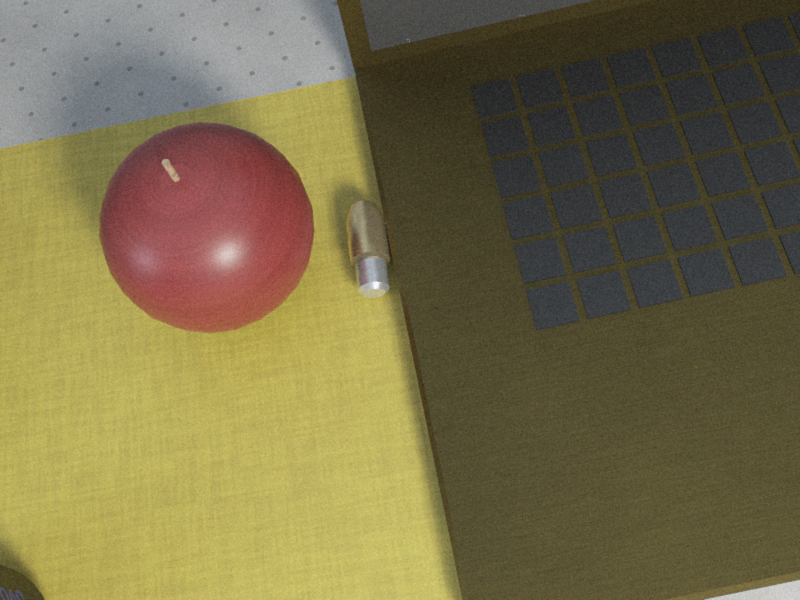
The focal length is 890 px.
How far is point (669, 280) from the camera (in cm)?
32.5
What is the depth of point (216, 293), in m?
0.301
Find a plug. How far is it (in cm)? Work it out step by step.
Position in the image: (368, 248)
Edge pixels: (362, 201), (374, 297)
Size in pixels = sqrt((374 - 362)^2 + (297 - 201)^2) = 97 px
Actual size: about 3.9 cm
Distance from the camera = focal length * actual size / size in pixels = 890 * 3.9 / 97 = 35.8 cm
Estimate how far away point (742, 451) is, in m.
0.299
